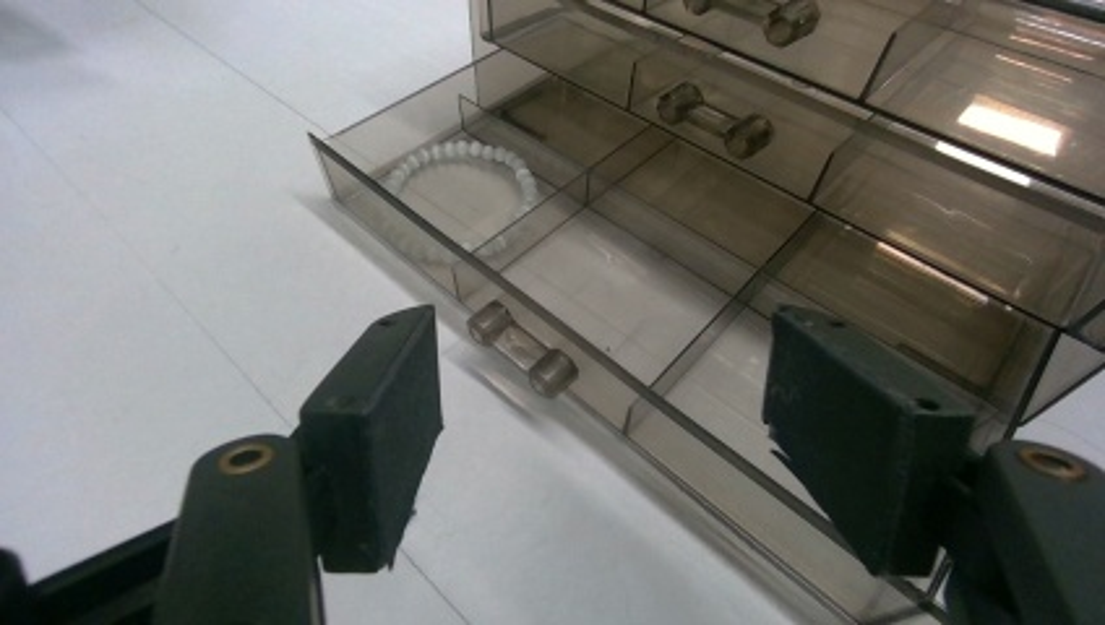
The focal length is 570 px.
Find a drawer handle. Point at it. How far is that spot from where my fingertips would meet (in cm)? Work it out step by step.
Where the fingertips would meet: pixel (596, 344), depth ≈ 11.2 cm
Drawer handle: pixel (746, 134), depth ≈ 16.8 cm
Forward = object depth − fingertip depth = 16.8 − 11.2 = 5.6 cm
Right of the fingertips ≈ 4.9 cm
Down from the fingertips ≈ -5.9 cm
Distance = √(forward² + right² + down²) = √(5.6² + 4.9² + (-5.9)²) = 9.5 cm
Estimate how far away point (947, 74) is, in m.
0.132
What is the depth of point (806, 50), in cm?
15.0
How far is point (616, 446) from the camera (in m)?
0.163
